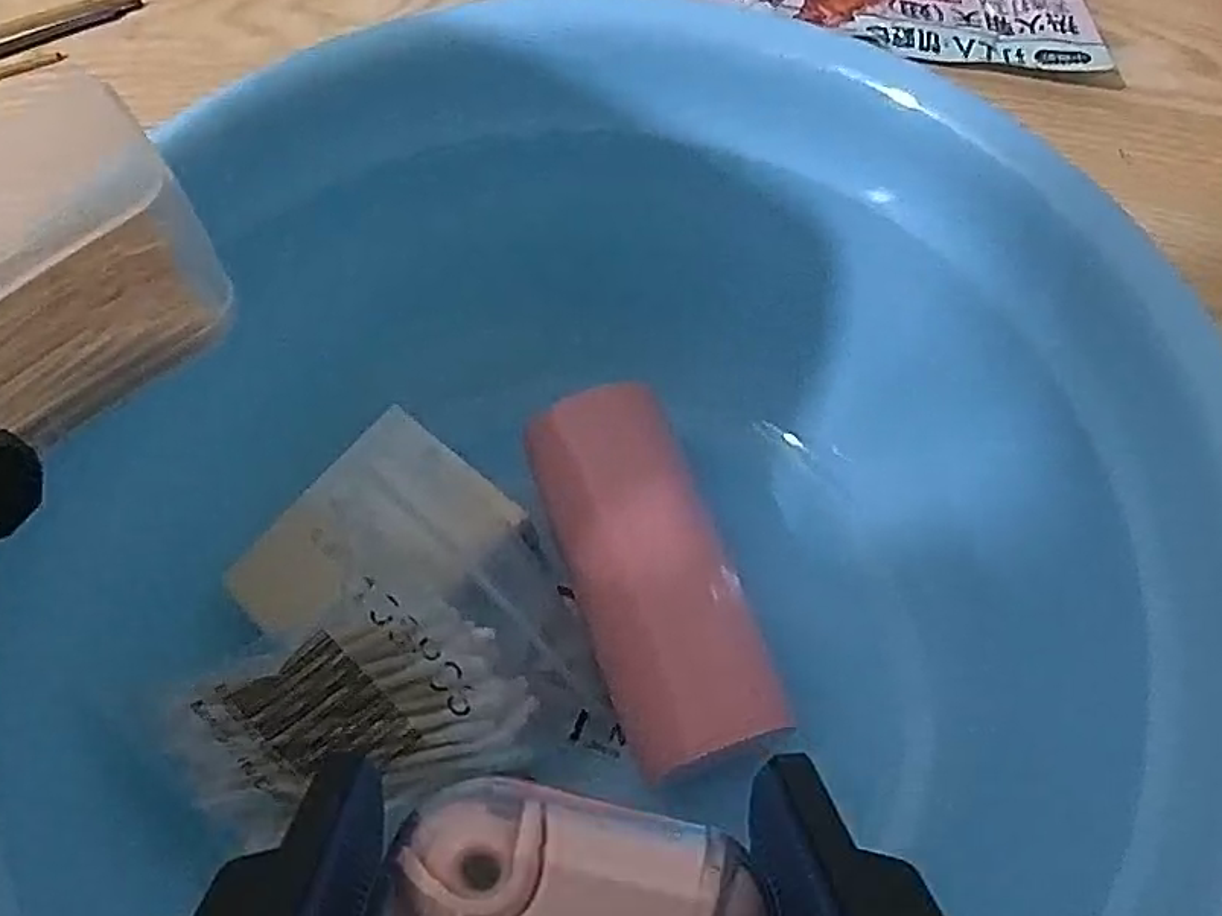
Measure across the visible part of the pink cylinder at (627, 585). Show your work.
Actual span ≈ 3.1 cm
Edges: (575, 605), (723, 549)
Span in pixels = √((723 - 575)² + (605 - 549)²) = 158 px
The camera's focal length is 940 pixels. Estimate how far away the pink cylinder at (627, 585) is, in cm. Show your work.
Depth = focal length × actual span / span in pixels = 940 × 3.1 / 158 = 18.4 cm
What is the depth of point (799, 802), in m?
0.098
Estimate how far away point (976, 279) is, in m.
0.151
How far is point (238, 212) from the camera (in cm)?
17.7
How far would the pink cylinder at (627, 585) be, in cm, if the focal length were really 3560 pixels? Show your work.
Depth = focal length × actual span / span in pixels = 3560 × 3.1 / 158 = 69.8 cm
